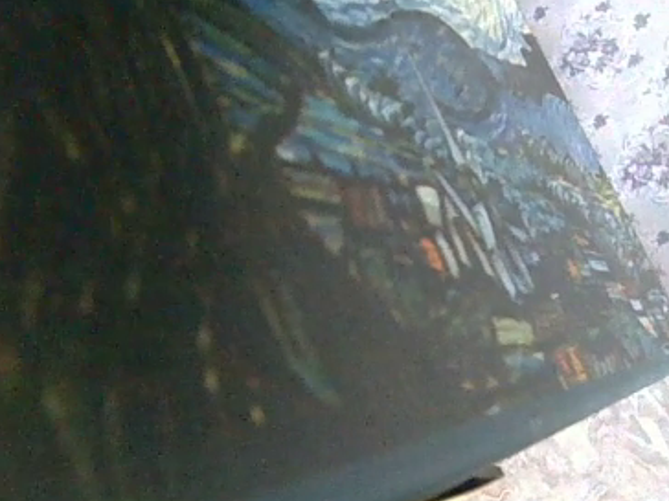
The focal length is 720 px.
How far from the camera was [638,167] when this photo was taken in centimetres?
64.8

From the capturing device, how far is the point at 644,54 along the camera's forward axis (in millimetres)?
647

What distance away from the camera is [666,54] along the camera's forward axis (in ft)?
2.094

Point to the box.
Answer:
[147,177]

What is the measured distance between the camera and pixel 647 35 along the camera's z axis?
2.116 ft

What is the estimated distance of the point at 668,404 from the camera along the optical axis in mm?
421
